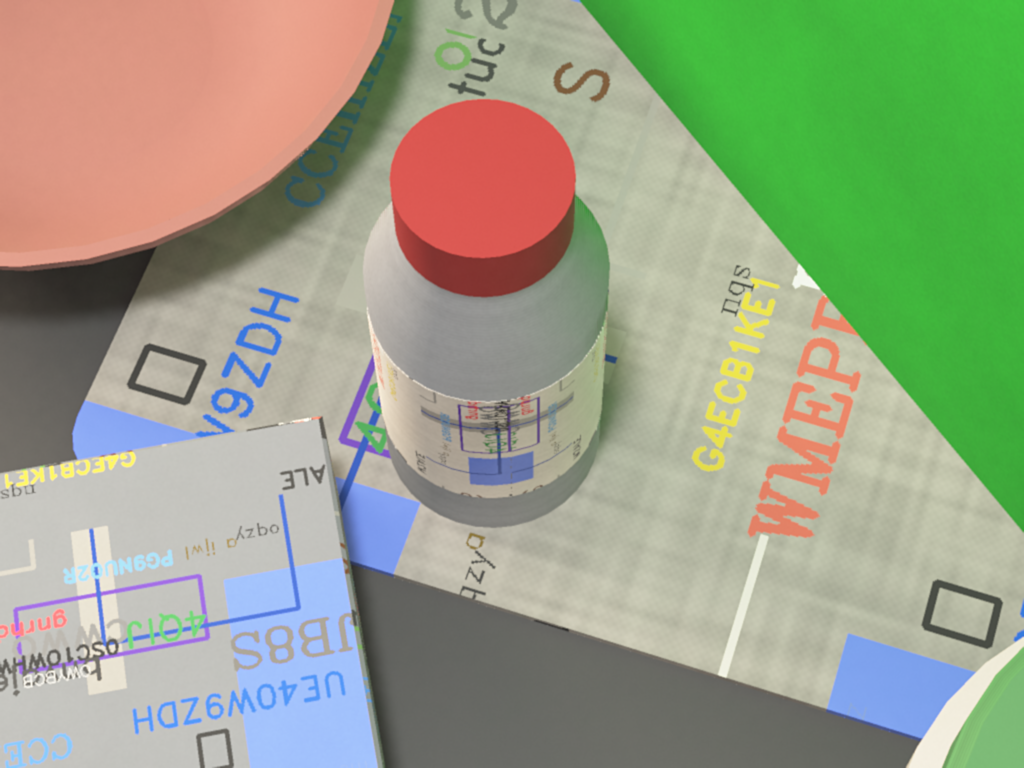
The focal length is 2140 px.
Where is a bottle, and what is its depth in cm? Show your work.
Position in the image: (488, 315)
Endpoints: (368, 313), (607, 313)
Span in pixels = 607 - 368 = 239 px
Actual span ~ 4.1 cm
Distance from the camera = focal length * actual span / span in pixels = 2140 * 4.1 / 239 = 36.7 cm
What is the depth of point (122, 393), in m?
0.434
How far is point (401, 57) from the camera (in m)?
0.470
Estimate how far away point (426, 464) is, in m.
0.402
